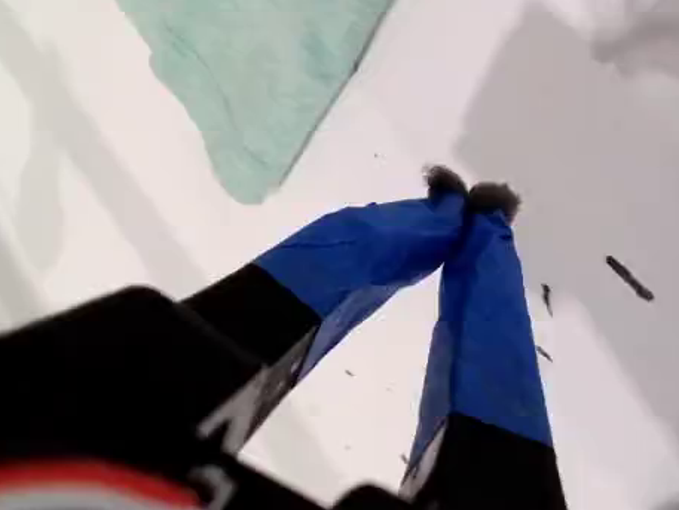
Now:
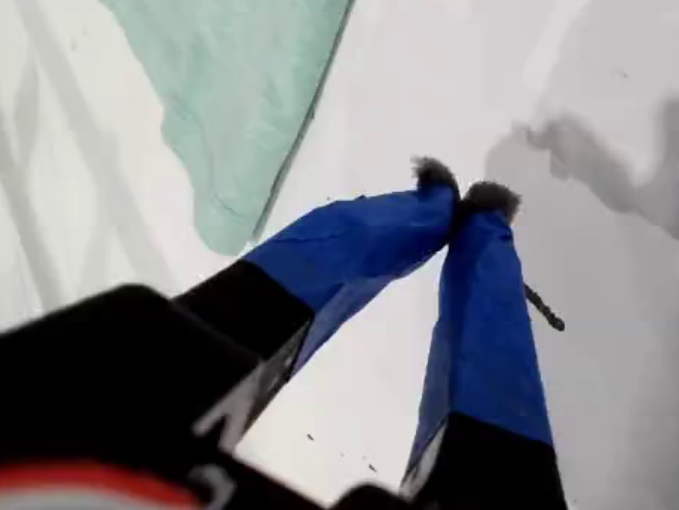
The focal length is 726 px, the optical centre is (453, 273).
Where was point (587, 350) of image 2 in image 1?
[676, 312]
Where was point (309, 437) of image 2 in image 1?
[353, 374]
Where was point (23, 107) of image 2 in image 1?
out of view
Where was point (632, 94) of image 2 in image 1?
out of view
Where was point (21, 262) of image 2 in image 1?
out of view
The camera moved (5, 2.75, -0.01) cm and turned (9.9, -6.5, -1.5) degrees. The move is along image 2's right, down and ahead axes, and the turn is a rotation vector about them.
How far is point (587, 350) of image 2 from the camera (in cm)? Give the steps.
Same point in image 1: (676, 312)
Lens distortion: small
With the camera's turn undone = (676, 312) rotated by (-9.9, 6.5, 1.5) degrees = (774, 452)
Shift in x = 774 − 587 = 187 px
Pixels from centre = 774 − 453 = 321 px
Depth = (focal length × move right − pixels from centre × move ahead) / shift = (726 × 5 − 321 × (-0.01)) / 187 = (3630 − (-3.21)) / 187 = 3633.21 / 187 = 19.4 cm
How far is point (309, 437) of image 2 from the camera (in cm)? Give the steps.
Same point in image 1: (353, 374)
Lens distortion: small
With the camera's turn undone = (353, 374) rotated by (-9.9, 6.5, 1.5) degrees = (430, 503)
Shift in x = 430 − 309 = 121 px
Pixels from centre = 430 − 453 = -23 px
Depth = (focal length × move right − pixels from centre × move ahead) / shift = (726 × 5 − (-23) × (-0.01)) / 121 = (3630 − 0.23) / 121 = 3629.77 / 121 = 30.0 cm
